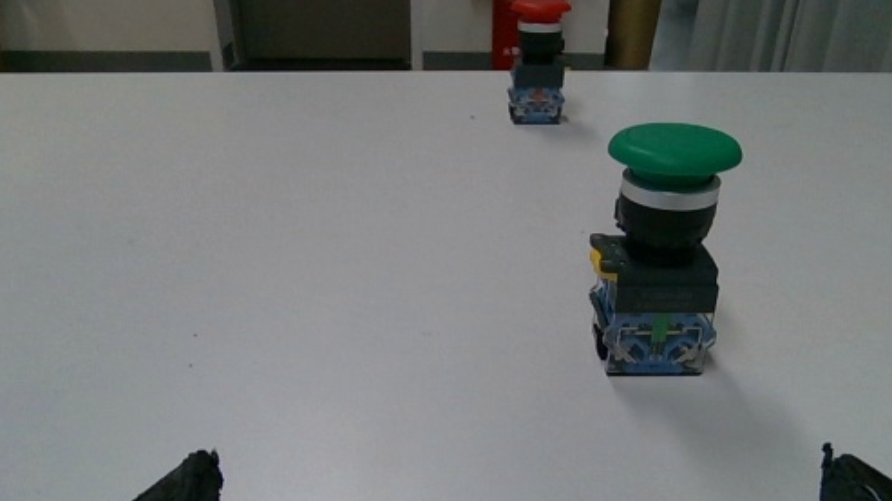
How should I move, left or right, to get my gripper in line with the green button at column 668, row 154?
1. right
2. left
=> 1
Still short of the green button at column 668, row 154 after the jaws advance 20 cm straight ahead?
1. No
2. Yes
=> 1
